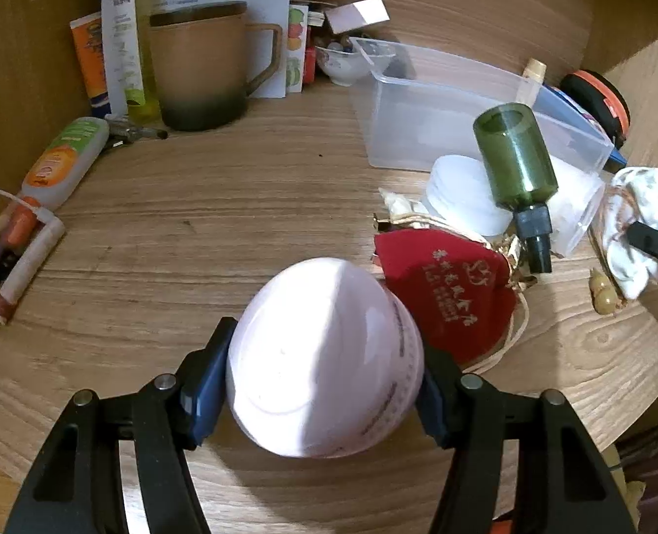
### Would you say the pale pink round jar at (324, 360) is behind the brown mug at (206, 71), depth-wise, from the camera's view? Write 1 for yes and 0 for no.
0

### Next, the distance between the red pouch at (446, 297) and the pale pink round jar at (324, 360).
It comes to 7.6 cm.

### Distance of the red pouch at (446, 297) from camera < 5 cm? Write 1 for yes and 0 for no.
0

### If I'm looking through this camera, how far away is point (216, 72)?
19.6 cm.

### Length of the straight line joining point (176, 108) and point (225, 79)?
Roughly 4.9 cm.

